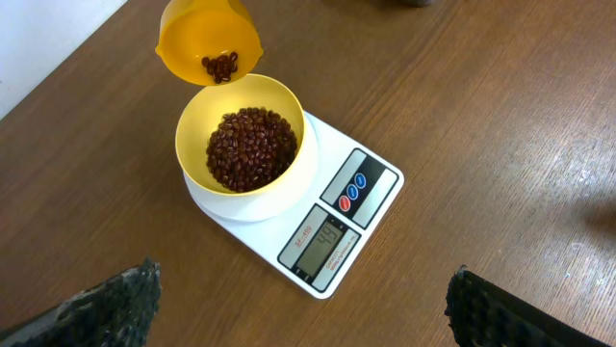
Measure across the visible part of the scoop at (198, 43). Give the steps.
True size ~ 6.3 cm
Edges: (158, 43), (260, 43)
Size in pixels = 260 - 158 = 102 px
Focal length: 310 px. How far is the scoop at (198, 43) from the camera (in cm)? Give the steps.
Distance = focal length * true size / size in pixels = 310 * 6.3 / 102 = 19.1 cm
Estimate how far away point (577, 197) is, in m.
0.315
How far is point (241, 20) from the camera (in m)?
0.197
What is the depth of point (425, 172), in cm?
33.8
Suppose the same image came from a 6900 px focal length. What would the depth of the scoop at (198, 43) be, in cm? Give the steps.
Distance = focal length * true size / size in pixels = 6900 * 6.3 / 102 = 426.2 cm
